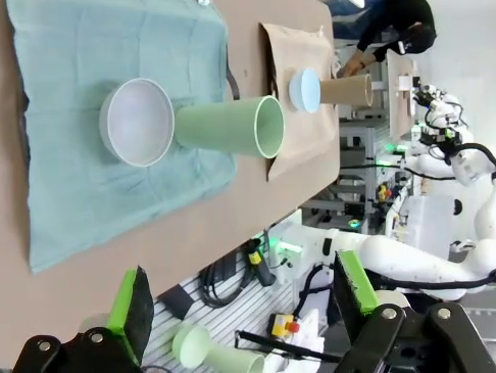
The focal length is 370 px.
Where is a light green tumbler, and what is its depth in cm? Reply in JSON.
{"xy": [246, 127], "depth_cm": 55.0}
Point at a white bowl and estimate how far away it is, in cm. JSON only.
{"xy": [137, 117], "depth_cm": 53.6}
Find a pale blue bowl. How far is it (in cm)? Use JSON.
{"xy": [305, 84], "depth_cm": 97.3}
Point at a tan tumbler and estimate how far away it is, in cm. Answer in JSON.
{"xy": [352, 91], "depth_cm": 103.4}
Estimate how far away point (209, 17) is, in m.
0.713
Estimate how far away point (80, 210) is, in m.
0.485
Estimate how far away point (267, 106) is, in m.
0.586
